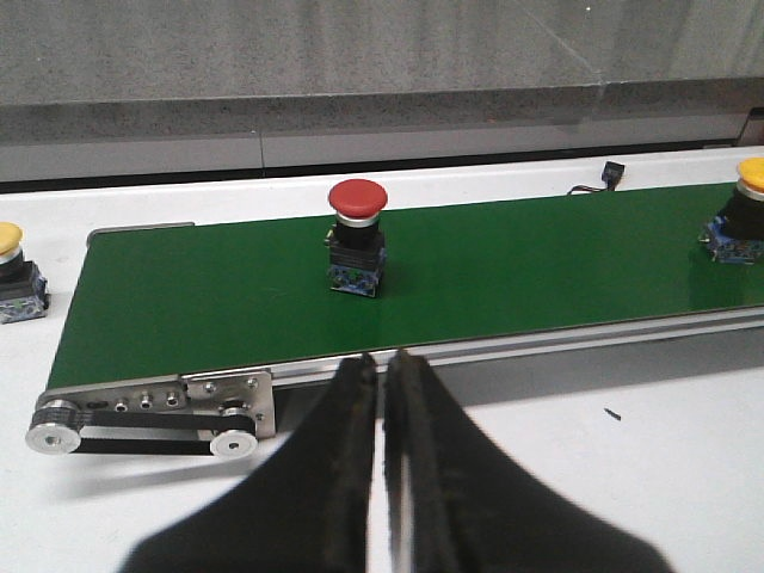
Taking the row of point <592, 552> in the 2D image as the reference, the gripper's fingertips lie above it.
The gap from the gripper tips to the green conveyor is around 12.5 inches.
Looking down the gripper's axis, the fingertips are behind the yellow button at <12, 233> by 12.9 inches.
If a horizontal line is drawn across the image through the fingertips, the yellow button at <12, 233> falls above it.
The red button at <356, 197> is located 10.9 inches from the end effector's fingertips.
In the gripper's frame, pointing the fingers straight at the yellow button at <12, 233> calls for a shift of 10.7 inches to the left and 2.5 inches down.
